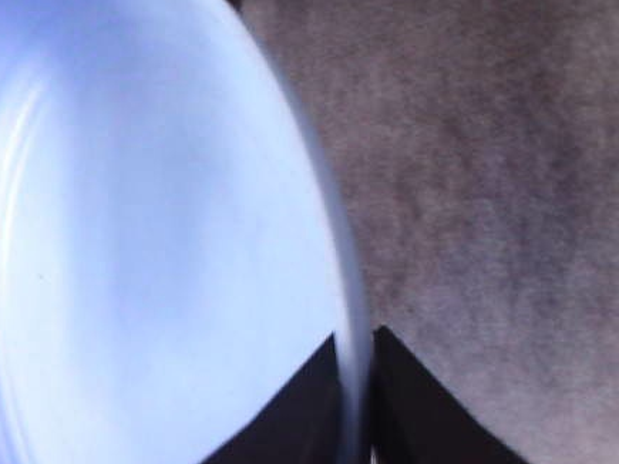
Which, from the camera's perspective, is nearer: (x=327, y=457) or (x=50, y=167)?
(x=327, y=457)

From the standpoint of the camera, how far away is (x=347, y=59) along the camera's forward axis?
244 mm

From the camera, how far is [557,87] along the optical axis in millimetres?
180

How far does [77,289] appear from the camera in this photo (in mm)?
209

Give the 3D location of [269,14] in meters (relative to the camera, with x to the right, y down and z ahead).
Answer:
(-0.018, -0.096, 0.281)

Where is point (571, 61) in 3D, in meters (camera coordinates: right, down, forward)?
(0.074, -0.048, 0.176)

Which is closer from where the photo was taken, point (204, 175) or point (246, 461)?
point (246, 461)

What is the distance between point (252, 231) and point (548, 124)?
0.09 meters

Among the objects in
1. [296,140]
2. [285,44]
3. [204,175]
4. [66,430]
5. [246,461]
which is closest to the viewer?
[246,461]

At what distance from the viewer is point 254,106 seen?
0.465 feet

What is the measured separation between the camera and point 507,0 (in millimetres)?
191

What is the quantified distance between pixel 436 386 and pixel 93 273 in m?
0.14

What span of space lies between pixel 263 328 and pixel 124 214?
0.214ft

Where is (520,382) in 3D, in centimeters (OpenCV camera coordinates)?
(6.3, 4.5, 19.2)

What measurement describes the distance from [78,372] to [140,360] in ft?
0.10

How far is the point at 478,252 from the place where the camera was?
20.2 centimetres

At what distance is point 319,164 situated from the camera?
3.96 inches

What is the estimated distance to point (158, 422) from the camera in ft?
0.60

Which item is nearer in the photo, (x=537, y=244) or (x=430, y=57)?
(x=537, y=244)

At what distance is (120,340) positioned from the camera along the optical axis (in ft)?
0.64

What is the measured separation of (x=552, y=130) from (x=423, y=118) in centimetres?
4.9

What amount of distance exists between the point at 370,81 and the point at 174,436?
0.449ft

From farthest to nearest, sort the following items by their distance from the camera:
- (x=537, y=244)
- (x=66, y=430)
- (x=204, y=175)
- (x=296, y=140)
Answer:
(x=66, y=430)
(x=537, y=244)
(x=204, y=175)
(x=296, y=140)
